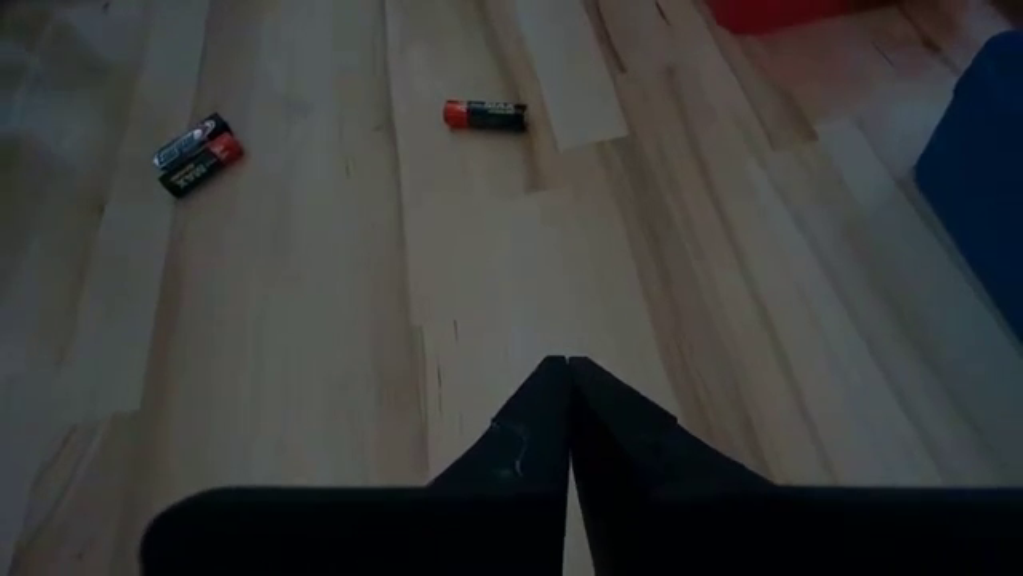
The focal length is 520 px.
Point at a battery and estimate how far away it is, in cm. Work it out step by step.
Pixel: (477, 114)
Edge pixels: (443, 113), (524, 118)
Apparent span = √((524 - 443)² + (118 - 113)²) = 81 px
Actual span ≈ 4.8 cm
Distance from the camera = focal length × actual span / apparent span = 520 × 4.8 / 81 = 30.8 cm
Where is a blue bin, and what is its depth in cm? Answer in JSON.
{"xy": [971, 160], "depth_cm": 22.7}
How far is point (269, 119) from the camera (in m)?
0.334
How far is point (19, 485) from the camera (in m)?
0.237
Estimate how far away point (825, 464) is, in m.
0.205
